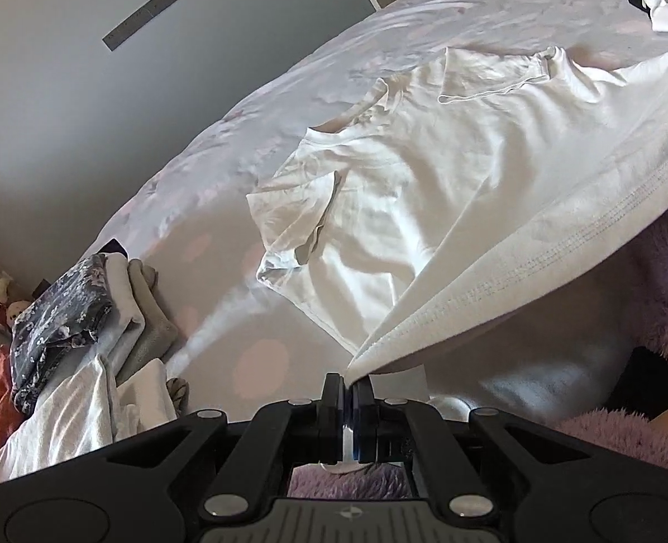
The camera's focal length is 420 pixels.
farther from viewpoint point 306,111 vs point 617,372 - Point 306,111
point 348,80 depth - 847 millimetres
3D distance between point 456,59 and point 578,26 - 239 millimetres
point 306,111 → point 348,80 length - 119 millimetres
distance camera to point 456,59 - 628 millimetres
